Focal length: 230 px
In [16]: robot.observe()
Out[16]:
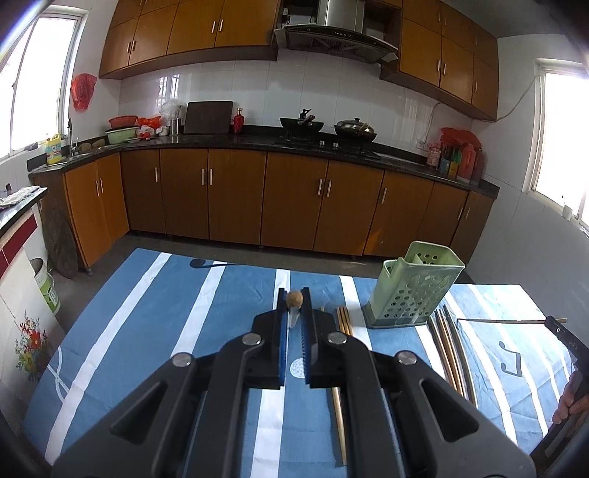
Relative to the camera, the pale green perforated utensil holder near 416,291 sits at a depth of 0.30 meters.
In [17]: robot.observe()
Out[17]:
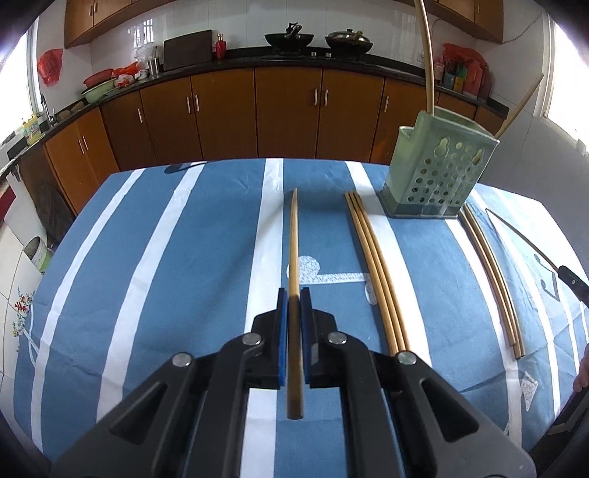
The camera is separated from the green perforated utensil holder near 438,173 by 0.22 meters.
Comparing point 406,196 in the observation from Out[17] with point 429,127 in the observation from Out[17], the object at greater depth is point 406,196 in the observation from Out[17].
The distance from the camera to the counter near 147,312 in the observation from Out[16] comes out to 0.30 meters.
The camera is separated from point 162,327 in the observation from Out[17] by 0.16 meters.
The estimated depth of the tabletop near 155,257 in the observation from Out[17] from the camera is 0.21 meters.
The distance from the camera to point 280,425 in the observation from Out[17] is 0.12 meters.
